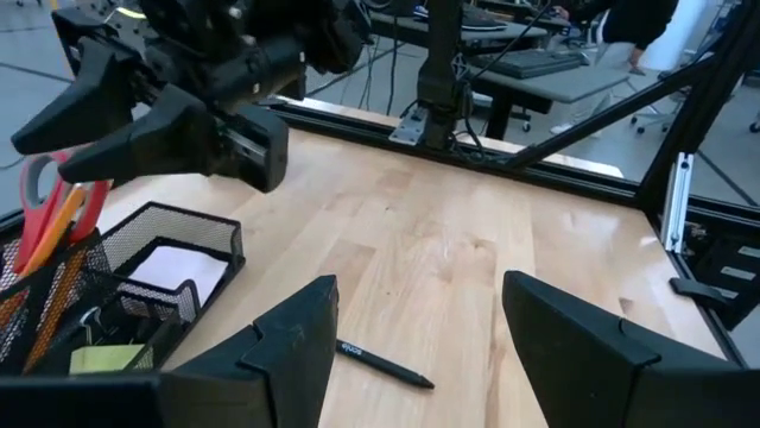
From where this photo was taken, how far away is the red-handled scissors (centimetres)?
26.7
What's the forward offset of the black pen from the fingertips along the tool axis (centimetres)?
17.3
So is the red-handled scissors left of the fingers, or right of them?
left
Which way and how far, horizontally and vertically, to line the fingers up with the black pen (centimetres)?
3.9 left, 16.2 down
